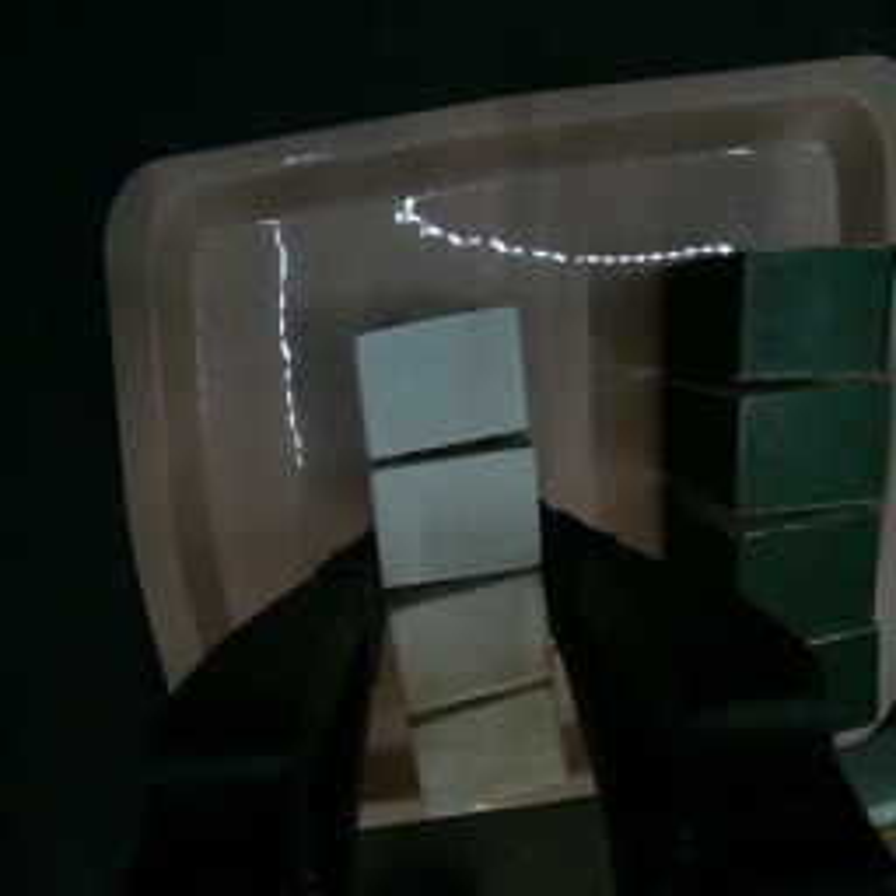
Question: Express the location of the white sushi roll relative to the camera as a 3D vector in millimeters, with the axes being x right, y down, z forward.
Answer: (0, 3, 114)

